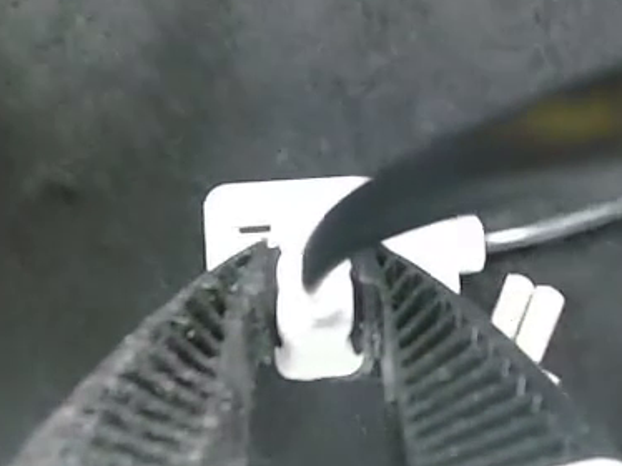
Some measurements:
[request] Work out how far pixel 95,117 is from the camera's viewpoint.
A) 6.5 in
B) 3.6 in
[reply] A) 6.5 in
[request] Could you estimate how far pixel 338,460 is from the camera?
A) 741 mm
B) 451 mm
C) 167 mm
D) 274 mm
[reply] C) 167 mm
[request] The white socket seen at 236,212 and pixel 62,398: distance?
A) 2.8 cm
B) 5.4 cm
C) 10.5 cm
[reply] B) 5.4 cm
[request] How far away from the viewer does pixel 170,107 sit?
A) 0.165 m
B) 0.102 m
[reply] A) 0.165 m
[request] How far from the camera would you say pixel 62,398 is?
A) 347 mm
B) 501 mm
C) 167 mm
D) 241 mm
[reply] C) 167 mm
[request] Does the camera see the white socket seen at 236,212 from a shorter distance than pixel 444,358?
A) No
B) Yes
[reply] A) No
